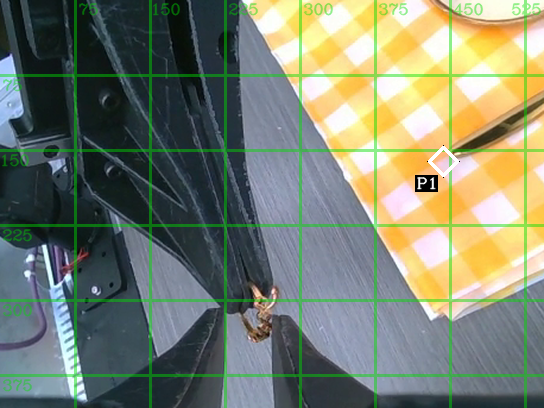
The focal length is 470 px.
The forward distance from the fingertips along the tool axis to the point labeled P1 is 228 millimetres.
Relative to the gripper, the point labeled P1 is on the right.
